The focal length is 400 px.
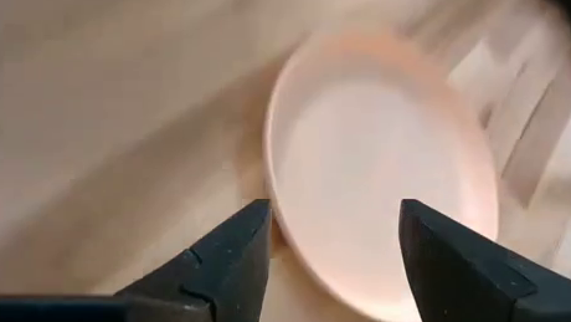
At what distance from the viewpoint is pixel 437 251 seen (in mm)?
81

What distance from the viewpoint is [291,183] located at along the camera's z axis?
243mm

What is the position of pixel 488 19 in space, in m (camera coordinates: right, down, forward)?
(0.220, -0.153, 0.418)

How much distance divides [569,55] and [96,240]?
0.574m

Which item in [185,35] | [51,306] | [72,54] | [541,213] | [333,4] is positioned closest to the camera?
[51,306]

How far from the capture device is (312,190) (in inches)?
9.82

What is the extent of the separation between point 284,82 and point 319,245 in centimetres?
10.2

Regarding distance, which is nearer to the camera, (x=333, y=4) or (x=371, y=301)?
(x=371, y=301)

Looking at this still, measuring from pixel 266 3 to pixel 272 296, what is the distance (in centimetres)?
18.8

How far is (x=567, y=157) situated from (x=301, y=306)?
370 mm

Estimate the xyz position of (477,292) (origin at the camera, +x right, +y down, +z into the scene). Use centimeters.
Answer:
(3.3, 2.2, 6.7)

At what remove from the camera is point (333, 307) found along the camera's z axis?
9.27 inches

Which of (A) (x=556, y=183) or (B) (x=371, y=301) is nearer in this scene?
(B) (x=371, y=301)

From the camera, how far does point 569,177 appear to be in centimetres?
41.2

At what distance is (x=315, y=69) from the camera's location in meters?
0.278

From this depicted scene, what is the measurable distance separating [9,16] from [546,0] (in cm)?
59.3

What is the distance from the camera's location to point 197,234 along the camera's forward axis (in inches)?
8.23

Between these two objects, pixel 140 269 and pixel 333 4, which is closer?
pixel 140 269

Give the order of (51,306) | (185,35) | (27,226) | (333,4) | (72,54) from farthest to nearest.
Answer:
(333,4)
(185,35)
(72,54)
(27,226)
(51,306)

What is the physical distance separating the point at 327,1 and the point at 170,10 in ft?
0.407

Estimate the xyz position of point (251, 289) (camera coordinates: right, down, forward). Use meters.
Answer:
(-0.007, 0.025, 0.081)

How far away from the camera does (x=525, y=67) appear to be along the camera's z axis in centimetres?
42.9

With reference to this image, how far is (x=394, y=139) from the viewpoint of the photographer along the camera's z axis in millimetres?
296
